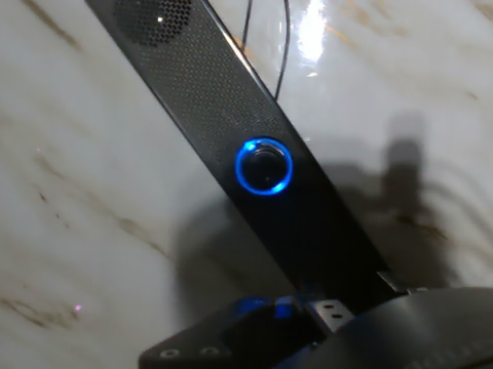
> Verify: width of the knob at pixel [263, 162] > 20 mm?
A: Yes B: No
A
